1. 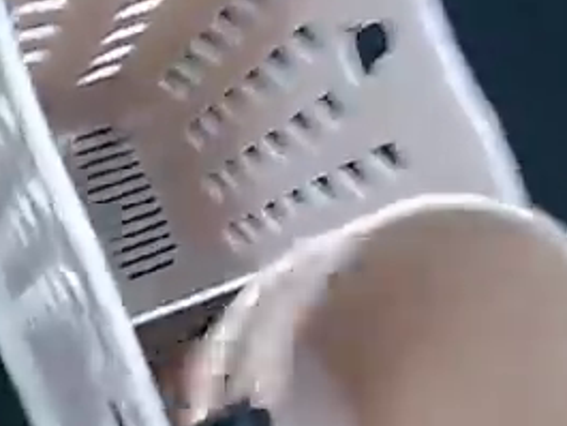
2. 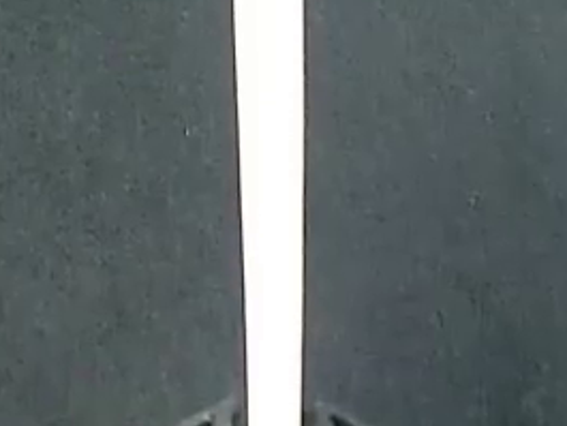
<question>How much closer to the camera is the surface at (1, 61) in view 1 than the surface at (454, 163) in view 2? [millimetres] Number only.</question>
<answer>169</answer>
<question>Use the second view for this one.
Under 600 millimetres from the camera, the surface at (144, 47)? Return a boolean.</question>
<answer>True</answer>
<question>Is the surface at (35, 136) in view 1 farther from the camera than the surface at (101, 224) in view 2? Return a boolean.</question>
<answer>False</answer>
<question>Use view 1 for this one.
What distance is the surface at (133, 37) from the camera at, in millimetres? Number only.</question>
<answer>259</answer>
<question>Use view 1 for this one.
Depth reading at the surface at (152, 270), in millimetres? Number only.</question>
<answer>310</answer>
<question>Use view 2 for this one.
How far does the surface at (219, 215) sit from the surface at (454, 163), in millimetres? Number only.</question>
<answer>83</answer>
